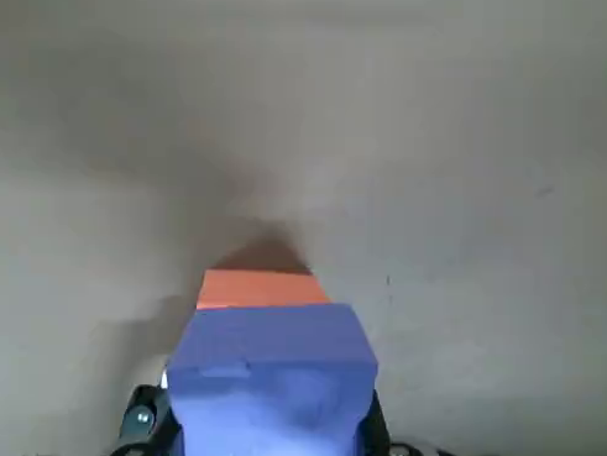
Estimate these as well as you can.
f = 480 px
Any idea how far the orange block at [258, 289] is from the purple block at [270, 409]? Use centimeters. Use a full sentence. The actual distance between the orange block at [258, 289] and the purple block at [270, 409] is close to 10.1 centimetres.
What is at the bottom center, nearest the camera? A bluish-purple block
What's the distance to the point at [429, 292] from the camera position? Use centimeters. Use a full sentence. The point at [429, 292] has a depth from the camera of 27.7 centimetres.
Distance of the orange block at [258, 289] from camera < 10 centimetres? no
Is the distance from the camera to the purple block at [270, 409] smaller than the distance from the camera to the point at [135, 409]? yes
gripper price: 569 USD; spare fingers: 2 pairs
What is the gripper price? 569 USD
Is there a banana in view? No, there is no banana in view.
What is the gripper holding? The gripper is holding a bluish-purple block.
